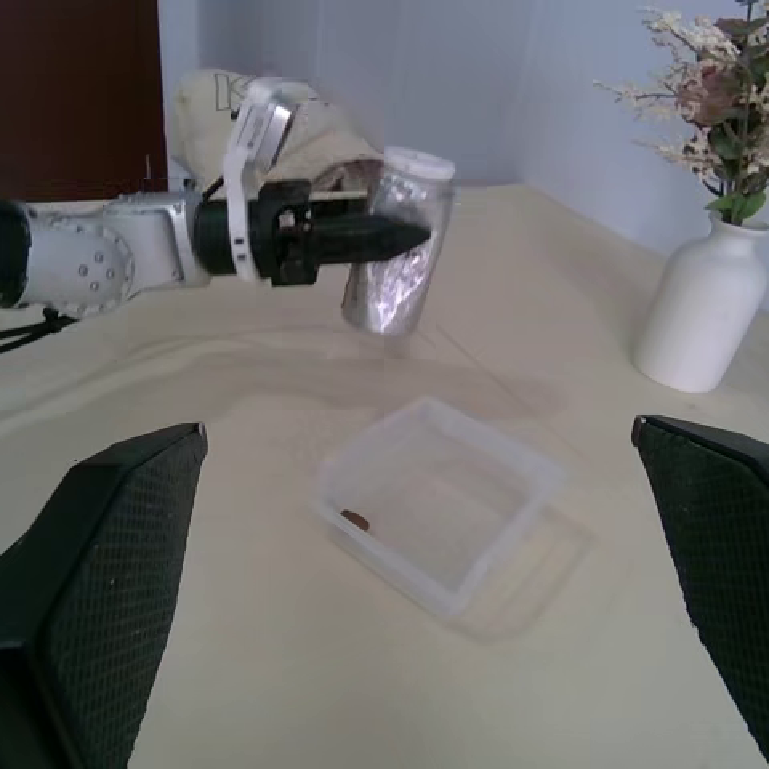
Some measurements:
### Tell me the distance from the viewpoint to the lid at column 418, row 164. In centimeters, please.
about 37.1 centimeters

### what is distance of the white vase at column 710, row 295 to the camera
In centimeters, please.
about 51.0 centimeters

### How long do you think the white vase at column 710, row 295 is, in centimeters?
about 13.9 centimeters

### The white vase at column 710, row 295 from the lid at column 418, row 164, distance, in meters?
about 0.289 meters

